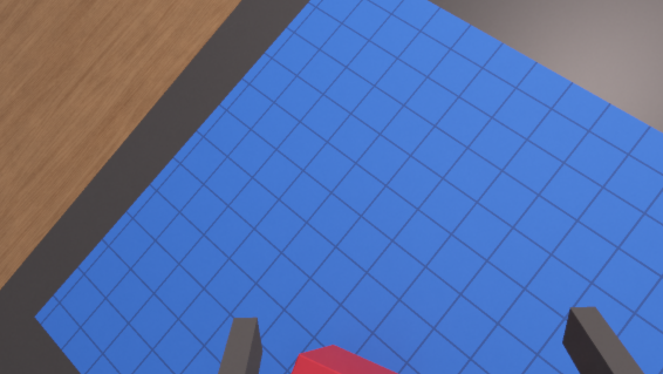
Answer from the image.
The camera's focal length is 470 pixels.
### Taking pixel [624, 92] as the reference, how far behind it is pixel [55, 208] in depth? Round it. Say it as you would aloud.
ninety-eight centimetres

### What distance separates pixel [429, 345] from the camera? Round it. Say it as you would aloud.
twenty-eight centimetres

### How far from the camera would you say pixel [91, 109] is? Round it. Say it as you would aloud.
one hundred thirty-four centimetres

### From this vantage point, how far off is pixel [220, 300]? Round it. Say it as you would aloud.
thirty-one centimetres

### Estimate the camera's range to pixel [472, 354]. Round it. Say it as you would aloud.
twenty-seven centimetres

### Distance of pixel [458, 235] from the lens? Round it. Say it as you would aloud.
twenty-nine centimetres

